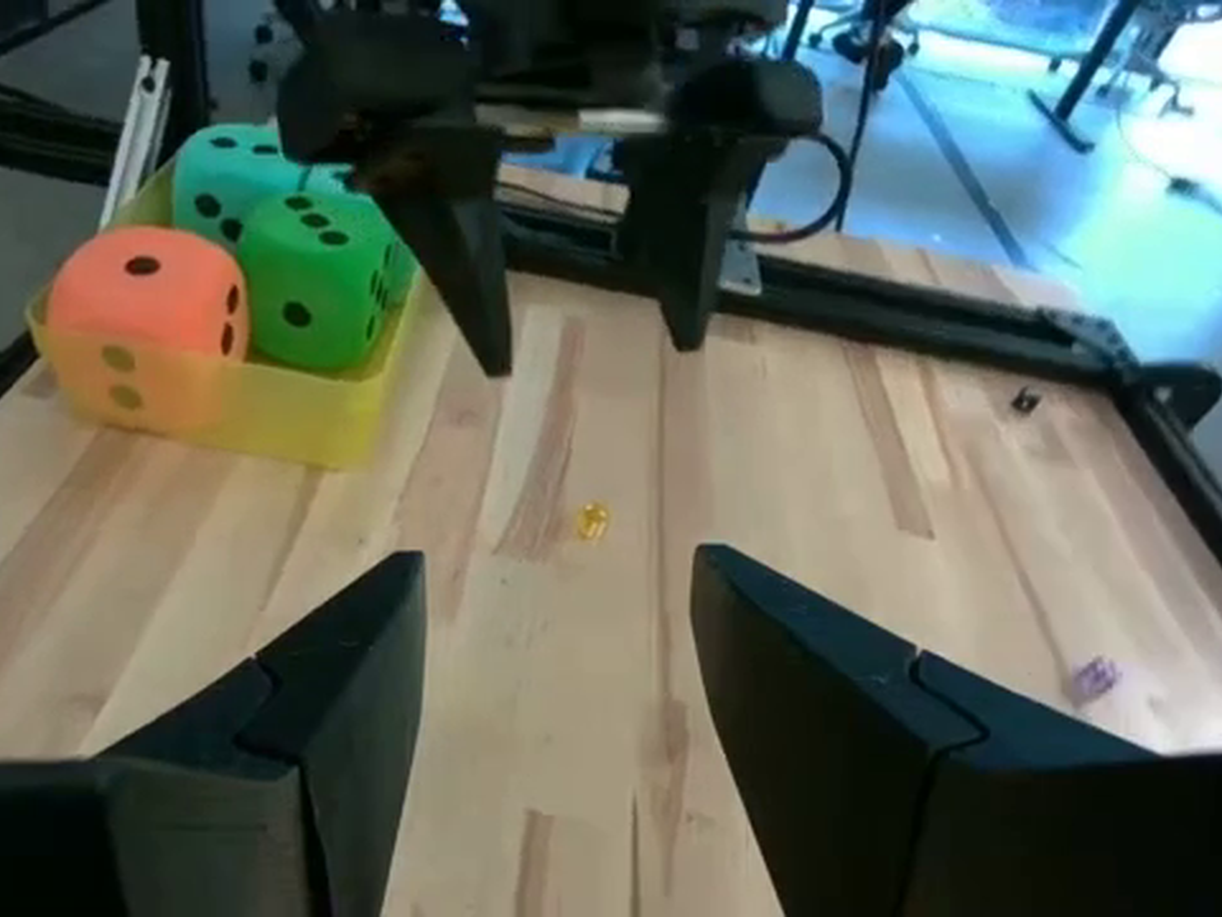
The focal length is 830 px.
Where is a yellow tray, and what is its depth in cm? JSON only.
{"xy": [260, 408], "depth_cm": 42.3}
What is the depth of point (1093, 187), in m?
3.388
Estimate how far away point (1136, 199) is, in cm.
335.8
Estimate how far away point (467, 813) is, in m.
0.326
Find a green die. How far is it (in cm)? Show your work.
Pixel: (316, 243)
Edges: (247, 273), (389, 291)
Span in the image = sqrt((389 - 247)^2 + (291 - 273)^2) = 143 px
Actual span ≈ 7.9 cm
Depth = focal length * actual span / span in the image = 830 * 7.9 / 143 = 45.9 cm
